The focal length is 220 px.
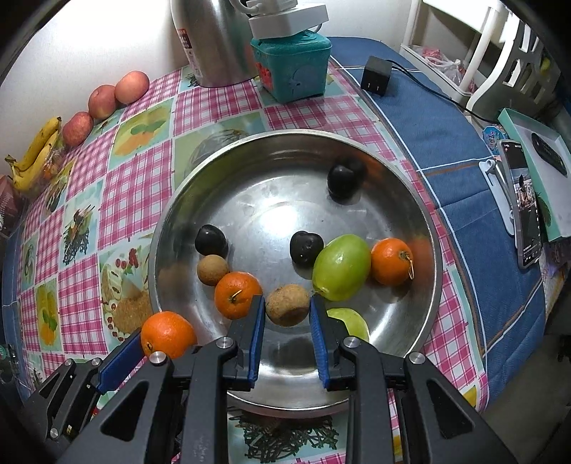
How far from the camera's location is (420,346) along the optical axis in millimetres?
124

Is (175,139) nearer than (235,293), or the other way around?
(235,293)

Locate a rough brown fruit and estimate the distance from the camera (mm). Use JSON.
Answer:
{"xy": [287, 304], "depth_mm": 112}

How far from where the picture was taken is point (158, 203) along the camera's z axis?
0.208 metres

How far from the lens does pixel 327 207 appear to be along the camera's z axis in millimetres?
194

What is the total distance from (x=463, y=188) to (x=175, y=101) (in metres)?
0.425

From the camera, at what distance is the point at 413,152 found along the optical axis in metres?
0.206

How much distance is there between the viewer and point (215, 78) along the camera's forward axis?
248mm

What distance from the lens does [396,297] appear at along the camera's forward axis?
162mm

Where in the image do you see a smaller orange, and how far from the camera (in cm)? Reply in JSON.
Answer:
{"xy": [238, 294], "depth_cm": 14.7}

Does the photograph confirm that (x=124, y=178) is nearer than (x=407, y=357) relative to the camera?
No

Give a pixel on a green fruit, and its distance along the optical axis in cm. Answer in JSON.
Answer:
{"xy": [342, 267], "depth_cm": 14.2}

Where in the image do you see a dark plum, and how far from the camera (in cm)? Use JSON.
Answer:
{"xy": [211, 240], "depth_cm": 17.2}

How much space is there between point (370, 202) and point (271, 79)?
0.185 m

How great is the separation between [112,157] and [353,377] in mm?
383

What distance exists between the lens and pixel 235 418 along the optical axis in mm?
139

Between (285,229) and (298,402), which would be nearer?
(298,402)

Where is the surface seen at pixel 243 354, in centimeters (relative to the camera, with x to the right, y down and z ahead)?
(-1.5, 4.1, 7.4)

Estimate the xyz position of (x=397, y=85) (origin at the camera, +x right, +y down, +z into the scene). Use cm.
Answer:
(18.1, -25.6, 24.6)

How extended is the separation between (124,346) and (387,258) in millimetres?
190

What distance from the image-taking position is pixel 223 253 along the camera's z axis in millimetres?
182
